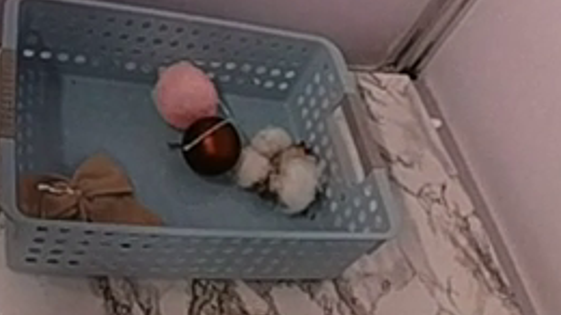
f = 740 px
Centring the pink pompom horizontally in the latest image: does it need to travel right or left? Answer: right
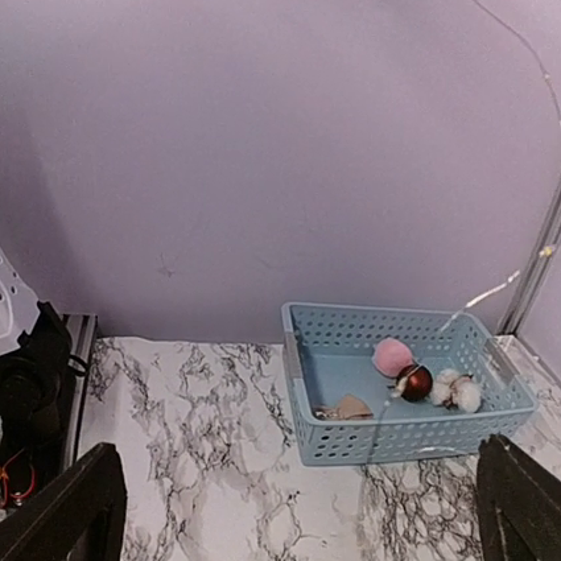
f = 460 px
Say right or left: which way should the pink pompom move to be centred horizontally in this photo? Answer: left
